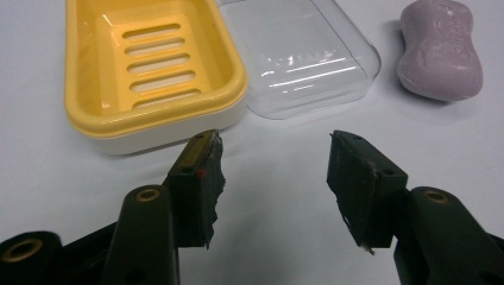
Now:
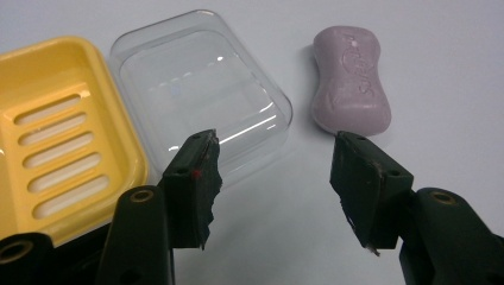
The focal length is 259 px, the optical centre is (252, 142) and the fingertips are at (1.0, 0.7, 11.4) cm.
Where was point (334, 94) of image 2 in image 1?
[428, 51]
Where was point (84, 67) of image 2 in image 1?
[189, 1]
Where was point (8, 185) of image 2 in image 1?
[115, 82]
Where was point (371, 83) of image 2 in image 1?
[466, 47]
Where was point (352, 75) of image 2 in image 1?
[447, 37]
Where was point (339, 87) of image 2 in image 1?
[433, 45]
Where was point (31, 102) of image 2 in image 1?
[138, 23]
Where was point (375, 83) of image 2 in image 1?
[470, 47]
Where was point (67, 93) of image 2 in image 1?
[169, 21]
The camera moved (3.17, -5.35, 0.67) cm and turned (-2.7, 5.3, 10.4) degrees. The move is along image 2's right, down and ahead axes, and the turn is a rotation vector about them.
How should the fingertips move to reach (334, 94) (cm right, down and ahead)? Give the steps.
In image 1: (428, 51)
Lens distortion: small
Without the rotation = (428, 51) rotated by (2.7, -5.3, -10.4) degrees = (379, 15)
Disparity in y = 15 - 94 = -79 px
Pixels from centre = 15 - 142 = -127 px
Depth = (focal length * move down - pixels from centre * move ahead) / disparity = (259 * (-5.35) - (-127) * 0.67) / (-79) = (-1385.65 - (-85.09)) / (-79) = -1300.56 / (-79) = 16.5 cm
Right of the camera = (x - centre x) * depth / focal length = (334 - 252) * 16.5 / 259 = 5.2 cm
Down from the camera = (y - centre y) * depth / focal length = (94 - 142) * 16.5 / 259 = -3.1 cm
Offset = (right, down, depth) - fingertips = (5.2, -3.1, 16.5) - (1.0, 0.7, 11.4) = (4.2, -3.8, 5.1) cm
Is that point where the fingertips would close? no
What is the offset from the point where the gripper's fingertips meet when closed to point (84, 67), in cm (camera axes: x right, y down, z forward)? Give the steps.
In image 1: (189, 1)
Lens distortion: small
Without the rotation = (189, 1) rotated by (2.7, -5.3, -10.4) degrees = (134, -3)
Disparity in y = -3 - 67 = -70 px
Pixels from centre = -3 - 142 = -145 px
Depth = (focal length * move down - pixels from centre * move ahead) / disparity = (259 * (-5.35) - (-145) * 0.67) / (-70) = (-1385.65 - (-97.15)) / (-70) = -1288.5 / (-70) = 18.4 cm
Right of the camera = (x - centre x) * depth / focal length = (84 - 252) * 18.4 / 259 = -11.9 cm
Down from the camera = (y - centre y) * depth / focal length = (67 - 142) * 18.4 / 259 = -5.3 cm
Offset = (right, down, depth) - fingertips = (-11.9, -5.3, 18.4) - (1.0, 0.7, 11.4) = (-12.9, -6.0, 7.0) cm
Is that point where the fingertips would close? no
